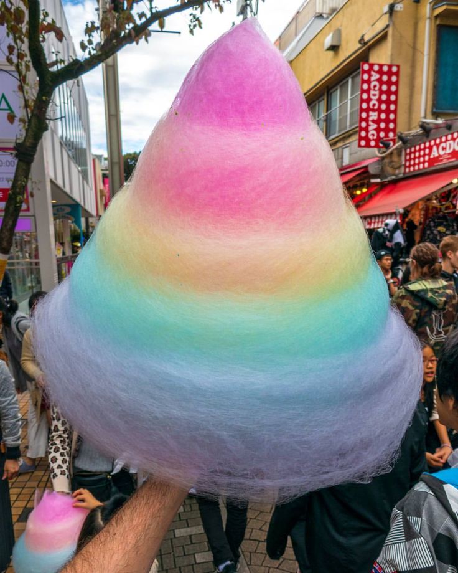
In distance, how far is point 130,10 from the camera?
277 cm

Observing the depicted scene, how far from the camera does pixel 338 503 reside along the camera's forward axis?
1650 millimetres

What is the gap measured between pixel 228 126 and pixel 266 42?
0.95ft

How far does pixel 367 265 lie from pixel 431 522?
0.61 m

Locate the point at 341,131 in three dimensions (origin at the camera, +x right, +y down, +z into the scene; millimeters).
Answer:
(3672, -5027, 12656)

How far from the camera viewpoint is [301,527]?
1990 mm

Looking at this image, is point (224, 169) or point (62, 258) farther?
point (62, 258)

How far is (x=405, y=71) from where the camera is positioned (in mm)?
9414

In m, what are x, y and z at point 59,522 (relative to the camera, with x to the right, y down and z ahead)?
(-0.70, 0.98, 1.62)

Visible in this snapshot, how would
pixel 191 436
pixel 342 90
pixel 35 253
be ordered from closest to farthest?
1. pixel 191 436
2. pixel 35 253
3. pixel 342 90

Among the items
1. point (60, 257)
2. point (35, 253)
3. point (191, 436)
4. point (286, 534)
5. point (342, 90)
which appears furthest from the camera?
point (342, 90)

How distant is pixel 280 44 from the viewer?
60.7ft

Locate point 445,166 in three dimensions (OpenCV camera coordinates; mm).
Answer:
(4191, -2315, 7523)

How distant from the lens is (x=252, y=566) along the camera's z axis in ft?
8.91

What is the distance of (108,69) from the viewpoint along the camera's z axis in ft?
19.1

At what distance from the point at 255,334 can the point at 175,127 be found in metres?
0.53

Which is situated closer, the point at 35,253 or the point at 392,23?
the point at 35,253

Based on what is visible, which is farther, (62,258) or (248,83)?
(62,258)

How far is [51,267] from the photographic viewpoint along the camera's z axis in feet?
21.0

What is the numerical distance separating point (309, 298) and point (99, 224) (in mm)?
616

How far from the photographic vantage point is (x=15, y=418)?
97.3 inches

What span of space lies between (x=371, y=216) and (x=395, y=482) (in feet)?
26.3

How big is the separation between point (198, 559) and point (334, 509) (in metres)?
1.61
